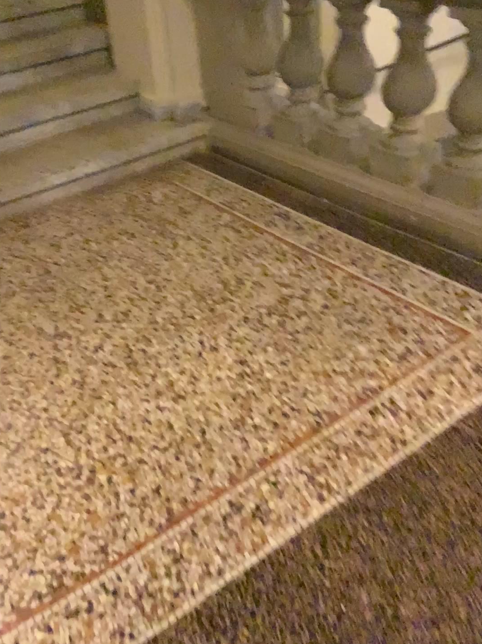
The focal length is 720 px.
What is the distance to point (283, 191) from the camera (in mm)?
2914

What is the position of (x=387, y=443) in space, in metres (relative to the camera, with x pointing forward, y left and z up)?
(1.71, -0.34, -0.28)

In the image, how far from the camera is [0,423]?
6.06 feet

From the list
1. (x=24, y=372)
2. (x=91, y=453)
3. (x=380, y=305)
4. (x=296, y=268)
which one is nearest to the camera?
(x=91, y=453)

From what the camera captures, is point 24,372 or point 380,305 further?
point 380,305

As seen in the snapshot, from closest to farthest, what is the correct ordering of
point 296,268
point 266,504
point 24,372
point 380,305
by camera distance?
point 266,504 → point 24,372 → point 380,305 → point 296,268

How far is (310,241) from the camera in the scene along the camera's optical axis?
254 centimetres

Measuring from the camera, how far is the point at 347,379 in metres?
1.91

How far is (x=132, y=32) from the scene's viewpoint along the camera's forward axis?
3248mm

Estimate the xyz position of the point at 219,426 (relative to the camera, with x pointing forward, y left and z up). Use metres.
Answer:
(1.79, 0.05, -0.26)

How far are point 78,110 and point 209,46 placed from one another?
66 centimetres

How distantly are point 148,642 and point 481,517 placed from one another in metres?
0.72

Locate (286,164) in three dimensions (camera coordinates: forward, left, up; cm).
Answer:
(293, -19, 65)

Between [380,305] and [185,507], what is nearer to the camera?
[185,507]

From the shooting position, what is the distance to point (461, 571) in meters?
1.42

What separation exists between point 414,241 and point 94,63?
1.95 meters

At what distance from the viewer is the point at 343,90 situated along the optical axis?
257 cm

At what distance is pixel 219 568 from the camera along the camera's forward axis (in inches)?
57.3

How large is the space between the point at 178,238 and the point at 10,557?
1.41m

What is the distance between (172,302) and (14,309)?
0.52 m

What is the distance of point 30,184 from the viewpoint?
282 centimetres

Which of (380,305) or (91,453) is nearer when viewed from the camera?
(91,453)

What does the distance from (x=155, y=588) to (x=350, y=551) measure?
396 mm
